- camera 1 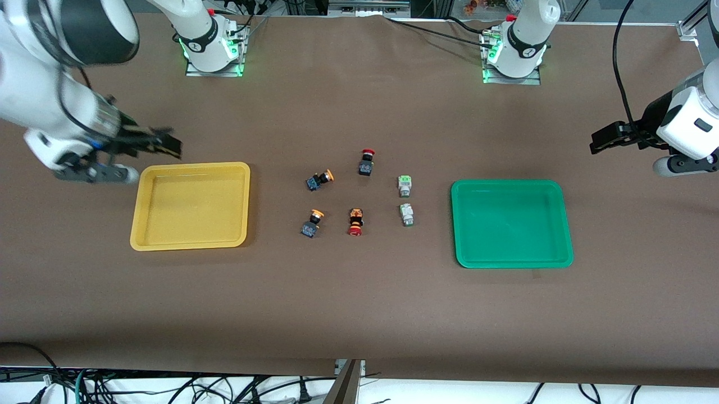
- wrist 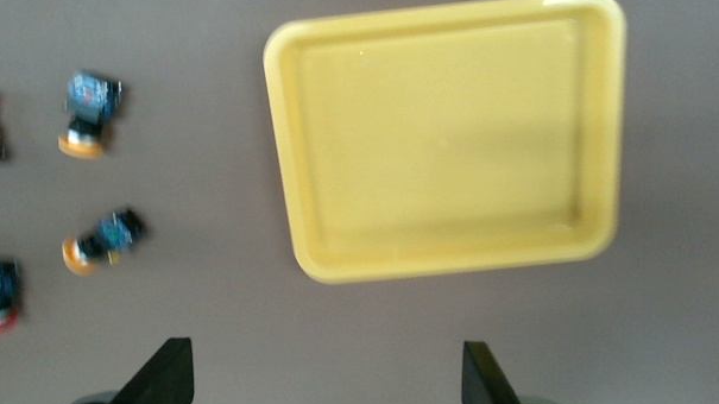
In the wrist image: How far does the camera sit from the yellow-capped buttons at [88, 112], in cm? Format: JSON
{"value_cm": 44.6}

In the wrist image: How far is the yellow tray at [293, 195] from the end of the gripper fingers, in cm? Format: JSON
{"value_cm": 31.8}

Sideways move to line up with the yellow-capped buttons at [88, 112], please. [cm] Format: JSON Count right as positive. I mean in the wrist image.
{"right_cm": -25.5}

